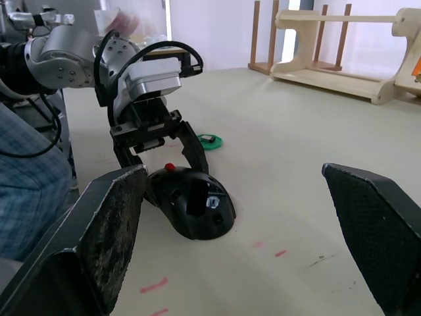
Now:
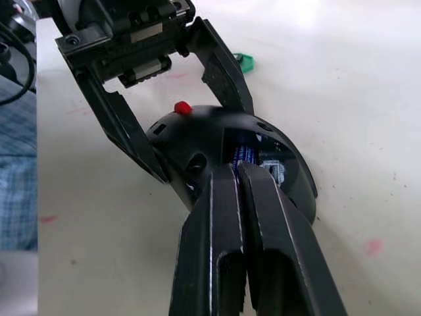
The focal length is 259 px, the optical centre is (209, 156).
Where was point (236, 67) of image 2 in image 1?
[201, 148]
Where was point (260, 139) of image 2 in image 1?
[208, 185]
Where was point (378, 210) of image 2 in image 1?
[264, 228]
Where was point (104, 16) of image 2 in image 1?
[137, 118]
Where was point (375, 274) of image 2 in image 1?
[253, 253]
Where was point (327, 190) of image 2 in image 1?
[243, 218]
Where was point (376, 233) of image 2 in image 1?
[260, 238]
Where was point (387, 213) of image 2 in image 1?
[268, 230]
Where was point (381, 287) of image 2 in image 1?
[254, 257]
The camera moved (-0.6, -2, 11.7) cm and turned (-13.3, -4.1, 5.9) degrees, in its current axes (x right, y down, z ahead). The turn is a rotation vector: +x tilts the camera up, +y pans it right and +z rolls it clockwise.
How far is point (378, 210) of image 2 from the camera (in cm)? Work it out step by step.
In image 1: (264, 228)
Lens distortion: small
With the camera's turn undone = (264, 228) rotated by (13.3, 4.1, -5.9) degrees = (286, 160)
Parallax in x = 286 - 378 = -92 px
Pixels from centre = 286 - 209 = 77 px
Depth = (focal length * move right - pixels from centre * move ahead) / parallax = (259 * (-0.6) - 77 * 11.7) / (-92) = (-155.4 - 900.9) / (-92) = -1056.3 / (-92) = 11.5 cm
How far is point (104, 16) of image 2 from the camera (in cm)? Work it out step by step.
In image 1: (137, 118)
Lens distortion: small
With the camera's turn undone = (137, 118) rotated by (13.3, 4.1, -5.9) degrees = (146, 62)
Parallax in y = 62 - 16 = 46 px
Pixels from centre = 62 - 156 = -94 px
Depth = (focal length * move down - pixels from centre * move ahead) / parallax = (259 * (-2) - (-94) * 11.7) / 46 = (-518 - (-1099.8)) / 46 = 581.8 / 46 = 12.6 cm
